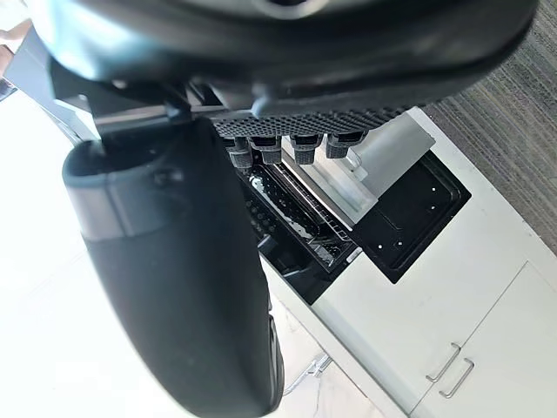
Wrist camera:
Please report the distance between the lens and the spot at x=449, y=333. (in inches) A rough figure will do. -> Looks like 29 inches.
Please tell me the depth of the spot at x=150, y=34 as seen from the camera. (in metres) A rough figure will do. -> The spot at x=150, y=34 sits about 0.04 metres away.
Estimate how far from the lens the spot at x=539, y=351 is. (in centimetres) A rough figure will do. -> Its depth is about 78 centimetres.
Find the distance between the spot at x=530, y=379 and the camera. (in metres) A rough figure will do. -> The camera is 0.76 metres from the spot at x=530, y=379.
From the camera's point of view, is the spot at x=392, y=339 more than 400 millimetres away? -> yep
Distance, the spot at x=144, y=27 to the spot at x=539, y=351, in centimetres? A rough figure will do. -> roughly 118 centimetres
